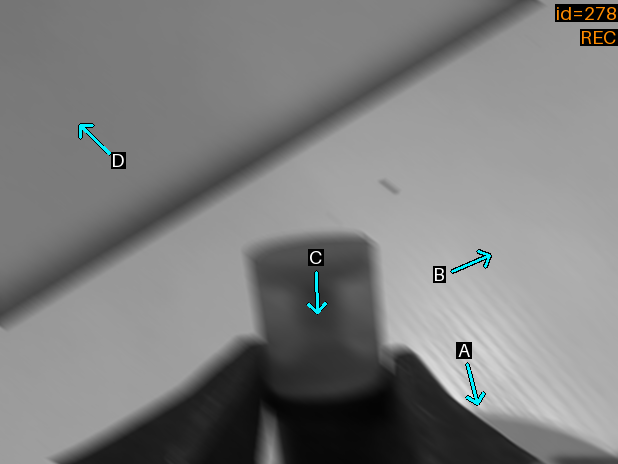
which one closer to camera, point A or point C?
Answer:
point C
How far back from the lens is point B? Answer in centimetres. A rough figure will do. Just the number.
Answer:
27
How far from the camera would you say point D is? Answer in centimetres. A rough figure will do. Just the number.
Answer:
24
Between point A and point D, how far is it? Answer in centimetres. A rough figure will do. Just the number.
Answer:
18
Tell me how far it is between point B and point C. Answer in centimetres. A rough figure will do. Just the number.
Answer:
16
